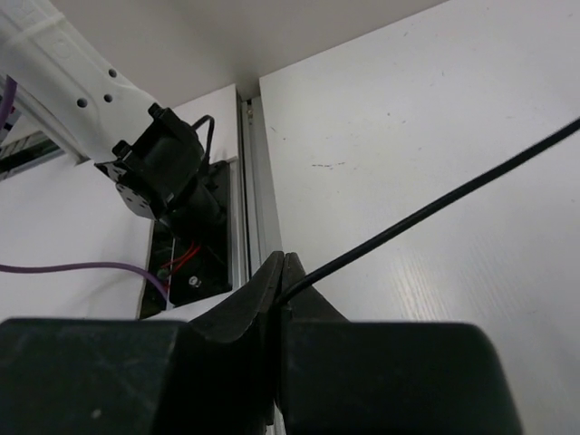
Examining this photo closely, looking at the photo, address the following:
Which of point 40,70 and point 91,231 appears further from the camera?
point 91,231

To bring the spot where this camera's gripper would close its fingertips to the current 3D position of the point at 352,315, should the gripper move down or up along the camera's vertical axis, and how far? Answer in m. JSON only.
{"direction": "down", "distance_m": 0.067}

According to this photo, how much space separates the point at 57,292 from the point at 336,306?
1.221 feet

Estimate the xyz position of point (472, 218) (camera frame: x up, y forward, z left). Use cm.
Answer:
(-0.4, 32.0, -15.8)

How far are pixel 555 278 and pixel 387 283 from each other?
126mm

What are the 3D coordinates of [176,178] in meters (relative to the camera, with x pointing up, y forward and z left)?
(0.034, 0.327, 0.112)

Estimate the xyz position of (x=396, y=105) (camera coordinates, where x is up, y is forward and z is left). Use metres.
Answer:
(0.138, 0.447, -0.124)

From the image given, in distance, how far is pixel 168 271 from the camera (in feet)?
1.315

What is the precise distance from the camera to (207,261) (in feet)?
1.270

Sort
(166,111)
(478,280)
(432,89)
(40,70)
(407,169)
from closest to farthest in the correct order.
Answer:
(40,70) → (478,280) → (166,111) → (407,169) → (432,89)

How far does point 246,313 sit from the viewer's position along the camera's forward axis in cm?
8.3

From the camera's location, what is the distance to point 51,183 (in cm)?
63.4

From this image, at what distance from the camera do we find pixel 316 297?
9.5 centimetres

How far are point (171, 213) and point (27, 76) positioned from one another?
6.34 inches

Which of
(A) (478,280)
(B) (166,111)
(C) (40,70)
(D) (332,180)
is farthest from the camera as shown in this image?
(D) (332,180)

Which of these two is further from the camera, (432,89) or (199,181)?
(432,89)

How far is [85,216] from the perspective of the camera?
0.534 meters

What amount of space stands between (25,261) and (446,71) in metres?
0.648

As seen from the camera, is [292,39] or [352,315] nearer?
[352,315]

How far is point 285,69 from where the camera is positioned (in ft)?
1.961

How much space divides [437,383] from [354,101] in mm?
488

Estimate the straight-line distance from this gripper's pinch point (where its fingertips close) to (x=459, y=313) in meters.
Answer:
0.193

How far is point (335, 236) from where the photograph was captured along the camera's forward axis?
36.0 centimetres

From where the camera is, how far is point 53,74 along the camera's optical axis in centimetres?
25.1

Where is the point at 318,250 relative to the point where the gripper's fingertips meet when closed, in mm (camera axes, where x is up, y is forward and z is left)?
(-17, 208, -26)

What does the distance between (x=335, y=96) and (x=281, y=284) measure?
1.455 feet

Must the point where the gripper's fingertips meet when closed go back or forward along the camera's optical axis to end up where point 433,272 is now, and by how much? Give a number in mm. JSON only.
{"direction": "forward", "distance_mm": 154}
